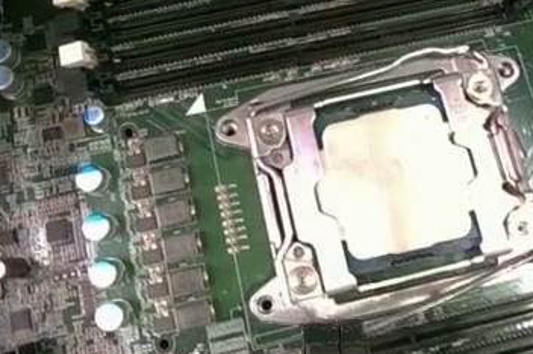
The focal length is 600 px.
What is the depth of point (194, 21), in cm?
19.9
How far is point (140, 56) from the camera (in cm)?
19.6
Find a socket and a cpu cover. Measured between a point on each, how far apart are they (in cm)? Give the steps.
Socket: pixel (423, 61), depth ≈ 19.9 cm
Cpu cover: pixel (282, 208), depth ≈ 18.5 cm
Gap in the image plane ≈ 6.5 cm
Depth gap = 19.9 − 18.5 = 1.4 cm
Straight-line distance = √(gap in the image plane² + depth gap²) = √(6.5² + 1.4²) = 6.6 cm
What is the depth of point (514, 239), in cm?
18.5
